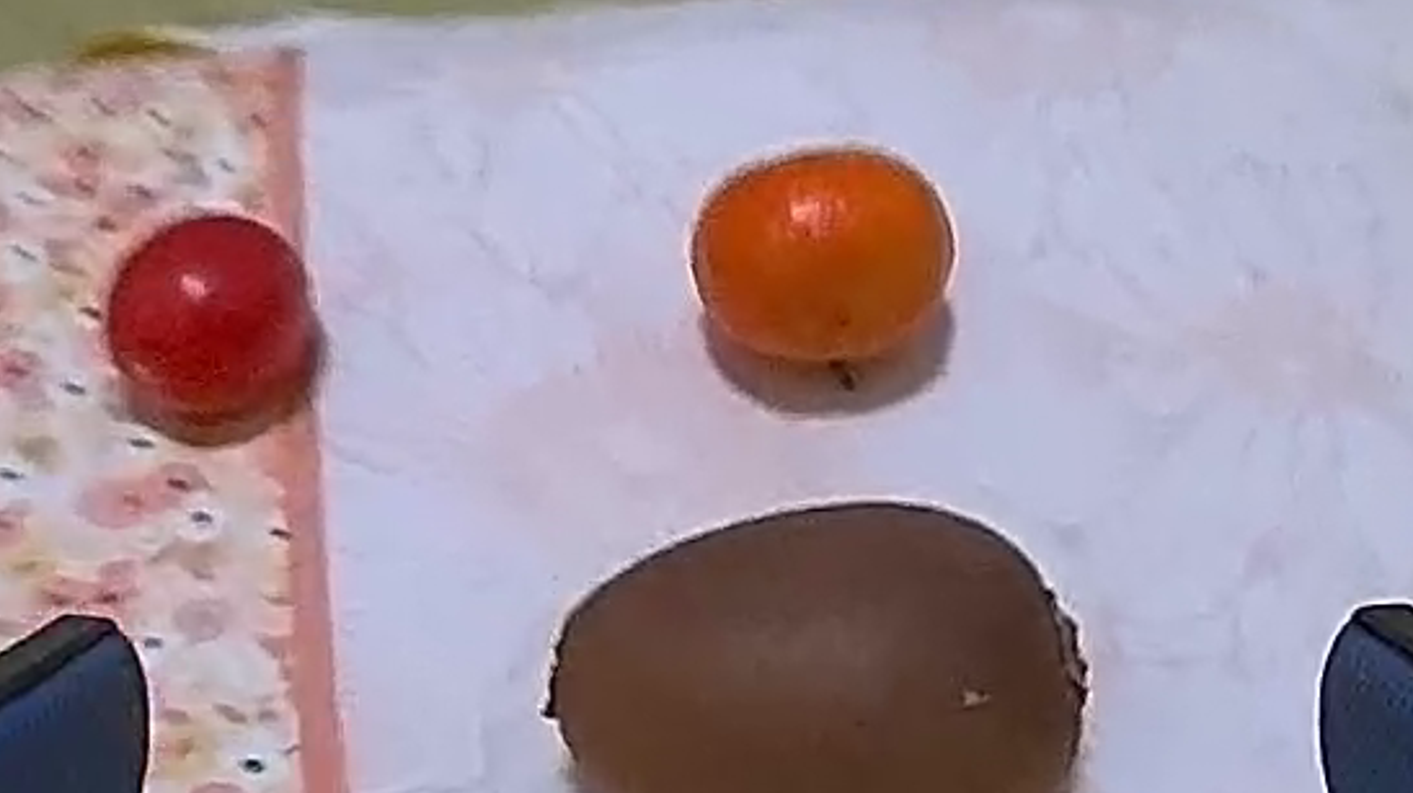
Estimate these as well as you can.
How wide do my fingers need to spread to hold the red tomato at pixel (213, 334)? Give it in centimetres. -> approx. 3.2cm
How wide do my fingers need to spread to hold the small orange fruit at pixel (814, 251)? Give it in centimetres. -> approx. 3.9cm
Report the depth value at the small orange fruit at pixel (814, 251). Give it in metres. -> approx. 0.282m
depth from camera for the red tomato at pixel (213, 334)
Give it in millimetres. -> approx. 279mm
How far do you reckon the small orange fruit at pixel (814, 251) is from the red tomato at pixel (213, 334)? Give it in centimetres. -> approx. 9.0cm
